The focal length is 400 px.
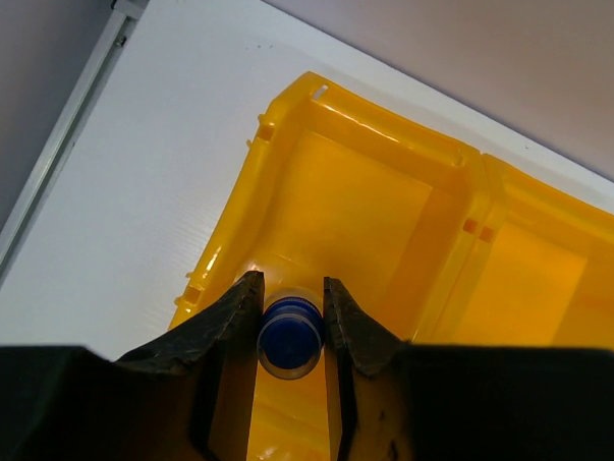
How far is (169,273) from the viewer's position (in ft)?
0.897

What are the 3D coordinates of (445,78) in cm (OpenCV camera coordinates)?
(9.0, -9.9, 26.1)

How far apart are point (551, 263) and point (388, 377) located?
28.3 centimetres

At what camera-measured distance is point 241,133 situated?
27.7cm

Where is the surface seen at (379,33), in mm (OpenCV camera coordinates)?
(45, -122, 249)

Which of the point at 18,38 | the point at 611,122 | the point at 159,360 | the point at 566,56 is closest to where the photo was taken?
the point at 159,360

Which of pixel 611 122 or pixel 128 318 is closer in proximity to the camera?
pixel 611 122

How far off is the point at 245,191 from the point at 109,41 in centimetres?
19.2

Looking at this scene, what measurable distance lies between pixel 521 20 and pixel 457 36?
0.037 meters

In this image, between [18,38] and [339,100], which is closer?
[339,100]

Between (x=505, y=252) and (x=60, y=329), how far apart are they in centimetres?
31.0

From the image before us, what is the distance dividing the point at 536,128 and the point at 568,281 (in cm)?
10.7

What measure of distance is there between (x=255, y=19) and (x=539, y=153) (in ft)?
0.720

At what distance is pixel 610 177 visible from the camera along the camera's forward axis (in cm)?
27.4

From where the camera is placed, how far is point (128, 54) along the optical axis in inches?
10.96

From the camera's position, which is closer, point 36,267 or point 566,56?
point 566,56

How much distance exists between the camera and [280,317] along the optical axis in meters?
0.111

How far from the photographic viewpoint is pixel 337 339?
3.43 inches

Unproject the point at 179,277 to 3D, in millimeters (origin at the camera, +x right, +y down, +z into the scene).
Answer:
(-87, 32, 273)

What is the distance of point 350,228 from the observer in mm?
273

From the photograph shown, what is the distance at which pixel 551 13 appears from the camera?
174mm

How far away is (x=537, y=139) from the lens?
27.6 cm

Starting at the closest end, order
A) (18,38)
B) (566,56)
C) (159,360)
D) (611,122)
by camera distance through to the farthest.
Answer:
(159,360)
(566,56)
(611,122)
(18,38)
